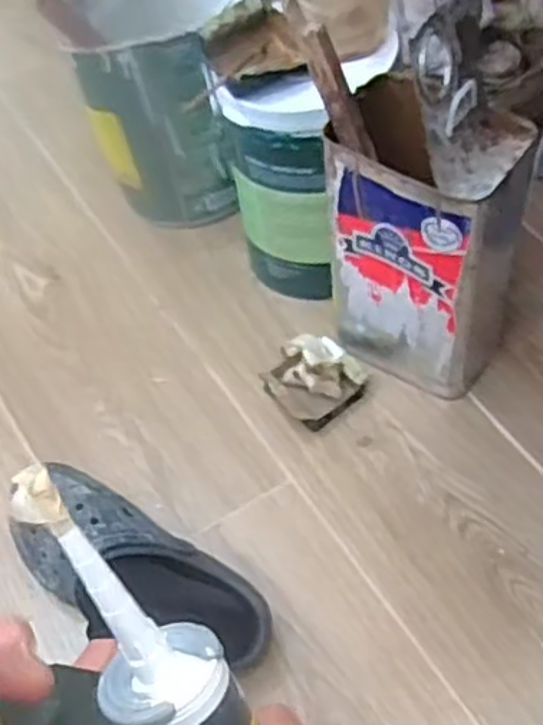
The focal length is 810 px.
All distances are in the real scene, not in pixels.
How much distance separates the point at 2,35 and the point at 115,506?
0.928 m

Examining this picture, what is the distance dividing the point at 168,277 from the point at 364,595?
0.467m

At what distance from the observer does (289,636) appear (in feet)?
2.217

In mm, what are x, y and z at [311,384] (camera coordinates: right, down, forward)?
(41, 27, 813)

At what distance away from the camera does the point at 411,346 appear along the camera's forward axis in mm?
791

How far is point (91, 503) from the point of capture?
671 millimetres

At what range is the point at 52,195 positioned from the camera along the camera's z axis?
1086mm

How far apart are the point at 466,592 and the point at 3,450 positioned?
472mm

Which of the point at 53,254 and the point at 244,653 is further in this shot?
the point at 53,254

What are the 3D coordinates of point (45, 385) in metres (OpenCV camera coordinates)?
(-0.238, 0.033, 0.893)

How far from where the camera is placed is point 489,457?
0.766 metres

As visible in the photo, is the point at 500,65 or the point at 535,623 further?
the point at 500,65

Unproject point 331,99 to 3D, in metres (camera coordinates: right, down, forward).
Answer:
(0.051, -0.198, 0.705)

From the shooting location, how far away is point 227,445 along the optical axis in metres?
0.810

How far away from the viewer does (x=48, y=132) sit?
1.190 metres

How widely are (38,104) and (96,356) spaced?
0.477m

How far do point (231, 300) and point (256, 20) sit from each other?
263mm

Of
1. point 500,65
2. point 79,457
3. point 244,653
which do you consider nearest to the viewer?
point 244,653

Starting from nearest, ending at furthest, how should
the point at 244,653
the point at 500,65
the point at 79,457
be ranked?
the point at 244,653, the point at 79,457, the point at 500,65

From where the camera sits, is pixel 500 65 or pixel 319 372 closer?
pixel 319 372

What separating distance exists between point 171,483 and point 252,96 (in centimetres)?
35.3

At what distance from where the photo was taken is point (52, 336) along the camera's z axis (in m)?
0.942

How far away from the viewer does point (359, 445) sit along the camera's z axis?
0.788 meters
